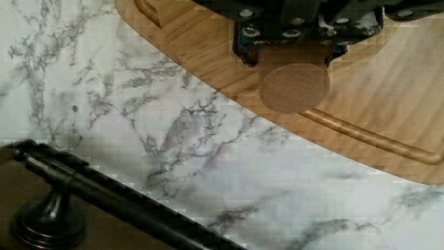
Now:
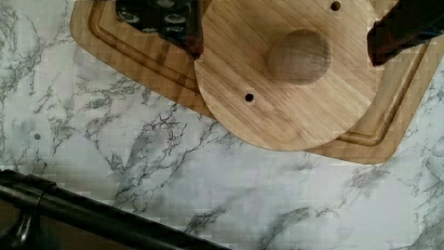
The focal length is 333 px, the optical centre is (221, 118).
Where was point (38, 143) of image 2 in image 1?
[75, 115]
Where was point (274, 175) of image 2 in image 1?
[315, 180]
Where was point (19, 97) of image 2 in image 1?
[60, 67]
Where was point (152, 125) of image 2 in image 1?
[190, 110]
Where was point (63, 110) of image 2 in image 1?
[102, 85]
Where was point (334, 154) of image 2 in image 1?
[387, 168]
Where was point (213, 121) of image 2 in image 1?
[254, 115]
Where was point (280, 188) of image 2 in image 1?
[319, 195]
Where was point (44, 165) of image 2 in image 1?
[80, 138]
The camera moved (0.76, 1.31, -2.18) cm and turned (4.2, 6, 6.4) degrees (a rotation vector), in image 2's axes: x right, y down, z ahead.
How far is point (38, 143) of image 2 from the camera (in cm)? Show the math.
Same point in image 1: (75, 115)
Lens distortion: small
With the camera's turn undone = (75, 115) rotated by (-4.2, -6, -6.4) degrees = (33, 159)
Shift in y = 159 − 143 = 16 px
Pixels from centre = 159 − 118 = 41 px
Depth = (focal length × move down − pixels from centre × move ahead) ÷ shift = (333 × 1.31 − 41 × (-2.18)) ÷ 16 = (436.23 − (-89.38)) ÷ 16 = 525.61 ÷ 16 = 32.9 cm
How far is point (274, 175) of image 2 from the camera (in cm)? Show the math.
Same point in image 1: (315, 180)
Lens distortion: small
With the camera's turn undone = (315, 180) rotated by (-4.2, -6, -6.4) degrees = (287, 195)
Shift in y = 195 − 175 = 20 px
Pixels from centre = 195 − 118 = 77 px
Depth = (focal length × move down − pixels from centre × move ahead) ÷ shift = (333 × 1.31 − 77 × (-2.18)) ÷ 20 = (436.23 − (-167.86)) ÷ 20 = 604.09 ÷ 20 = 30.2 cm
